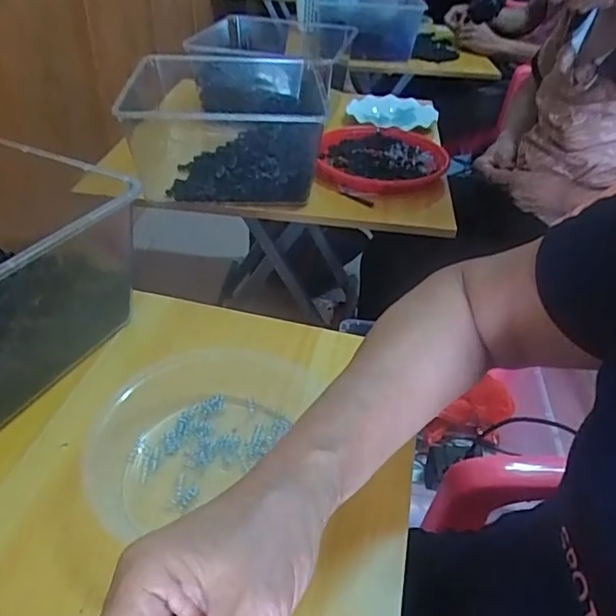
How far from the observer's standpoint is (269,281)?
3.548ft

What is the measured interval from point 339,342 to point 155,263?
114.1 centimetres

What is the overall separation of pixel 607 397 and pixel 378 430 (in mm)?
118

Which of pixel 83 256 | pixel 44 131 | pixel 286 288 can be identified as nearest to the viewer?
pixel 83 256

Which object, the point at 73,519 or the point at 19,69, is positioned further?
the point at 19,69

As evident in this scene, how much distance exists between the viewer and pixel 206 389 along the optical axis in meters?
0.470

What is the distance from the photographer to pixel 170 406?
470 mm

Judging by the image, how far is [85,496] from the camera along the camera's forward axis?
0.391 m

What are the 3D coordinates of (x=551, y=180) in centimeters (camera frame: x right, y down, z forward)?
(37.9, -19.9, 84.1)

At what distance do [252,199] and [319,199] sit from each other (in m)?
0.102

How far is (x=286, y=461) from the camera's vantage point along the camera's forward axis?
0.842 feet

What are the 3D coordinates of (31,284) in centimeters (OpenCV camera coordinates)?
(-28.6, -2.4, 55.8)

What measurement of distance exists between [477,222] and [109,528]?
69.3cm

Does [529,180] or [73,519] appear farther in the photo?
[529,180]

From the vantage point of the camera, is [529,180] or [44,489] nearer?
[44,489]

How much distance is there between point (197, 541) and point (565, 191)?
81.0 cm

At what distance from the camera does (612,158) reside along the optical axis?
773mm

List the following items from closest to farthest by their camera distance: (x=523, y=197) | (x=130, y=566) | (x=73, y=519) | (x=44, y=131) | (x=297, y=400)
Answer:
1. (x=130, y=566)
2. (x=73, y=519)
3. (x=297, y=400)
4. (x=523, y=197)
5. (x=44, y=131)

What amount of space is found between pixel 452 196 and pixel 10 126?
0.980 meters

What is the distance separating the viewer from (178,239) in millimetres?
1492

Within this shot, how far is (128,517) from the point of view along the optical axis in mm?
384

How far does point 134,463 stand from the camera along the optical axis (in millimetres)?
418

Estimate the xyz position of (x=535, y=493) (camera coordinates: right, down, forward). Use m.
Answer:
(0.205, 0.167, 0.488)
